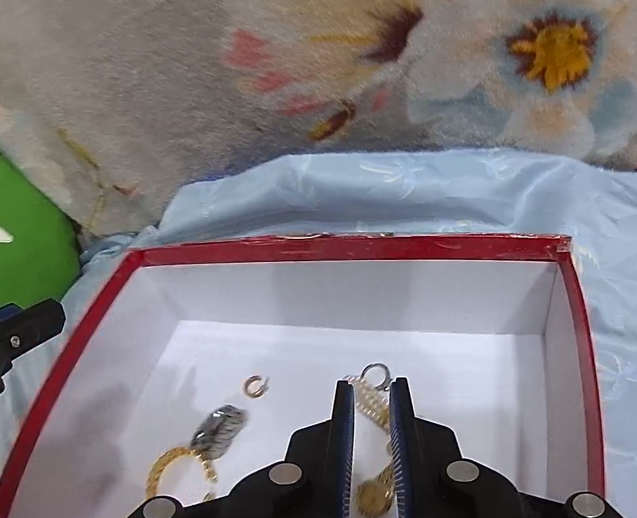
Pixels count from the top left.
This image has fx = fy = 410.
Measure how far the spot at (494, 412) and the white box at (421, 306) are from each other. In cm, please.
8.5 centimeters.
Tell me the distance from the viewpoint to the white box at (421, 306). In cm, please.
26.4 centimeters.
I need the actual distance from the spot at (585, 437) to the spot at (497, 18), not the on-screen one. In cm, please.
26.7 centimeters.
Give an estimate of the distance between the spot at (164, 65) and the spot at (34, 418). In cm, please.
29.8 centimeters.
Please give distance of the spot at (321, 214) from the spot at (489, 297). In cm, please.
15.6 centimeters.
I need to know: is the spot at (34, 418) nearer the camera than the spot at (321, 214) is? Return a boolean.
True
